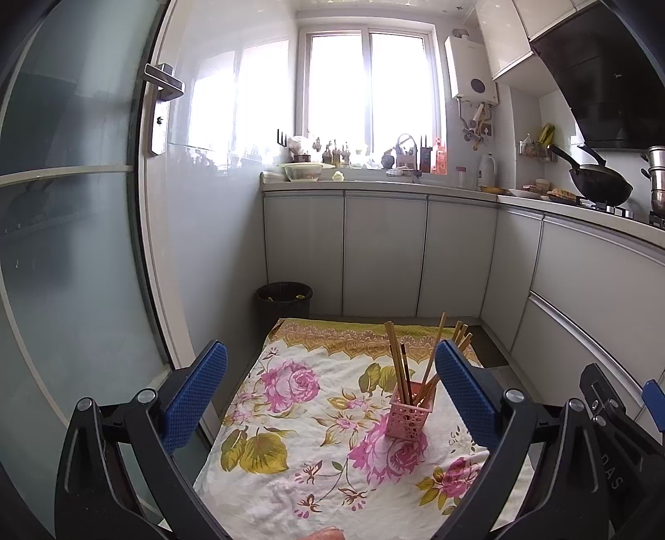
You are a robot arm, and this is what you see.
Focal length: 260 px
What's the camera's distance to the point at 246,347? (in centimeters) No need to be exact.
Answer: Roughly 105 cm.
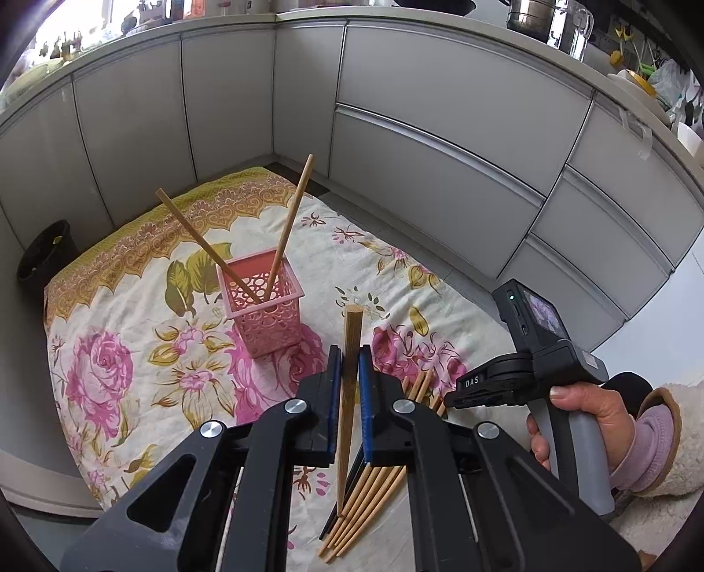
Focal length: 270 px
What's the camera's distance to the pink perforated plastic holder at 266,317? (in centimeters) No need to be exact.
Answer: Roughly 26 cm.
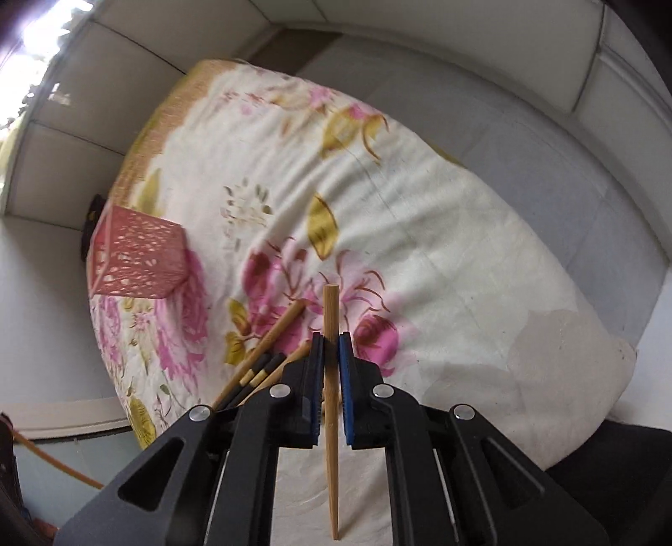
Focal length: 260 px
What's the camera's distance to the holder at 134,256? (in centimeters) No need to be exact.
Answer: Roughly 19 cm.
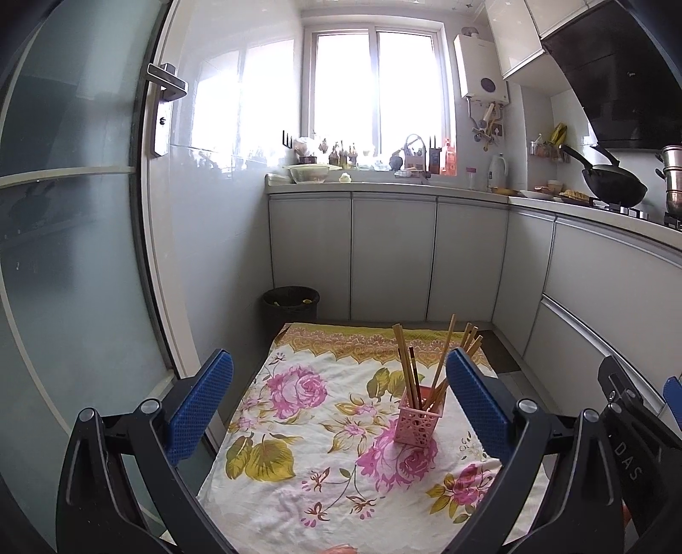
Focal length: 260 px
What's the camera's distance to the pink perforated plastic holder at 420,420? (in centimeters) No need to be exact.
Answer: Roughly 39 cm.
